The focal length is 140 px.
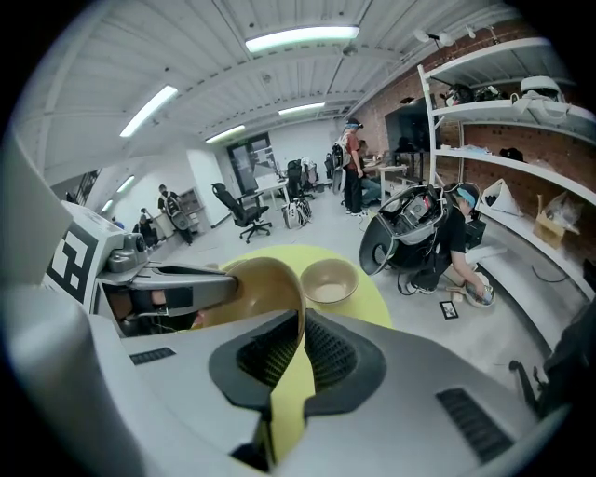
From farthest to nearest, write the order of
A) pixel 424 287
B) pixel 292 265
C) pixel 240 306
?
1. pixel 424 287
2. pixel 292 265
3. pixel 240 306

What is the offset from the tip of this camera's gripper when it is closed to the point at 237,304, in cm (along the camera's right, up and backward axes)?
(-7.0, -2.4, -4.8)

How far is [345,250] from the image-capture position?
67.32 inches

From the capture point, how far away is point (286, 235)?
2442 millimetres

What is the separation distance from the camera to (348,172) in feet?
7.220

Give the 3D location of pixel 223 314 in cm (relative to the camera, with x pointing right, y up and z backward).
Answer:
(-10.0, -9.4, -15.4)

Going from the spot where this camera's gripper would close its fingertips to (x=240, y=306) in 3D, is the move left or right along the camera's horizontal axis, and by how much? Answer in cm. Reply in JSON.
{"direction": "left", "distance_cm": 6.7}

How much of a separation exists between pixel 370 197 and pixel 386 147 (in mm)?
1643

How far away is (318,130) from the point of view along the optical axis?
4743mm

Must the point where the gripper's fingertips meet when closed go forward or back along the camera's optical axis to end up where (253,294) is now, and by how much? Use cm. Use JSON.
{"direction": "forward", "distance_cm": 4.7}

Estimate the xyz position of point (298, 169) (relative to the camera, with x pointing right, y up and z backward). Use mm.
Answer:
(-74, 1642, -3028)

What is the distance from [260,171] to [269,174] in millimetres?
186

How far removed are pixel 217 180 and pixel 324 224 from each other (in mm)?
4298

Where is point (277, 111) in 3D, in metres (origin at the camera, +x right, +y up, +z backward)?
(-0.678, 3.700, -3.170)

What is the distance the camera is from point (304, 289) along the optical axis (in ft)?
0.919

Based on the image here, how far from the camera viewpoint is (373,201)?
2.847 metres

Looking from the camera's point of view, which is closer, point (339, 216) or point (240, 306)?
point (240, 306)

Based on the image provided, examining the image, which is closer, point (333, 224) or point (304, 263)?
point (304, 263)

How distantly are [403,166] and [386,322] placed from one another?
3.074 meters

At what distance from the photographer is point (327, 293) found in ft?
0.953

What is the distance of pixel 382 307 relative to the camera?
9.68 inches

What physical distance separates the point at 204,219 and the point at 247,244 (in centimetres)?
240.4

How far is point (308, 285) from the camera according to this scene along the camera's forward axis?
0.970 ft

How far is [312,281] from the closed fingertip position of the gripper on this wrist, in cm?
20.7

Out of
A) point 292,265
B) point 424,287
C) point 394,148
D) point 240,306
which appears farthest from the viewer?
point 394,148

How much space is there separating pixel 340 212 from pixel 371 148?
2.624 metres

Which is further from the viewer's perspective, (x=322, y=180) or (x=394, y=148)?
(x=322, y=180)
